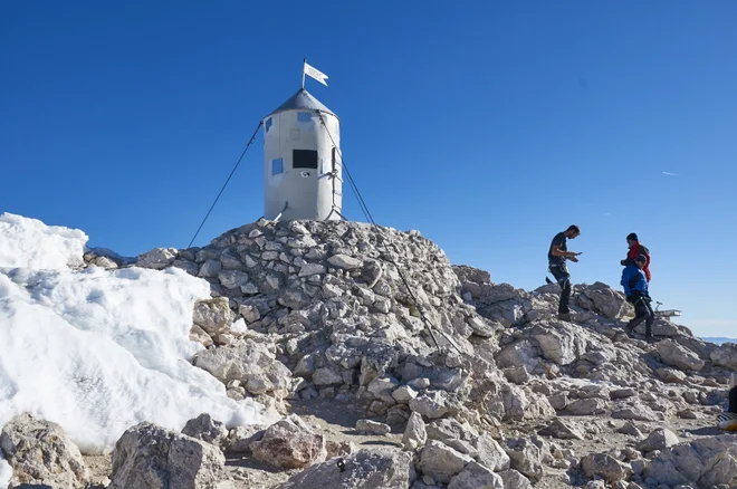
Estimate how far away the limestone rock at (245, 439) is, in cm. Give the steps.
Endpoints: (228, 433), (263, 433)
Actual span ≈ 33.1 cm
Span in the image = 263 - 228 = 35 px
Focal length ≈ 540 px
Depth = focal length · actual span / span in the image = 540 · 33.1 / 35 = 510.7 cm
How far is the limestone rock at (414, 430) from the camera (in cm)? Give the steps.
Endpoints: (419, 413), (407, 449)
Actual span ≈ 39.0 cm
Span in the image = √((419 - 407)² + (449 - 413)²) = 38 px
Depth = focal length · actual span / span in the image = 540 · 39.0 / 38 = 554.2 cm
